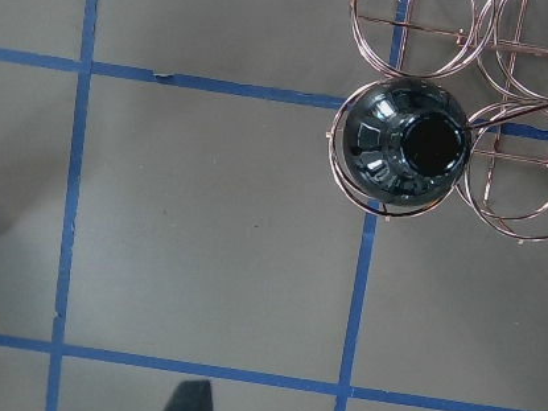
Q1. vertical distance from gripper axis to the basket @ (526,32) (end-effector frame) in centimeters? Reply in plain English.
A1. In the tool frame, the up-or-down offset from the tool line to the basket @ (526,32) is 13.2 cm up.

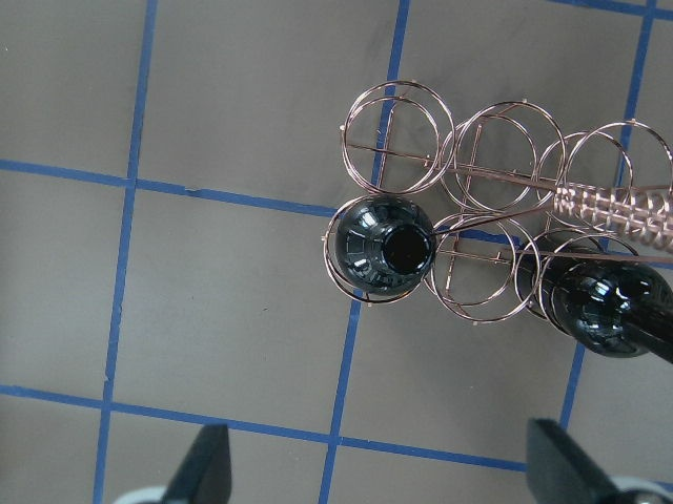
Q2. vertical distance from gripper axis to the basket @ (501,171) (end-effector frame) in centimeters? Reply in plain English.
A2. In the tool frame, the up-or-down offset from the tool line to the basket @ (501,171) is 10.8 cm up.

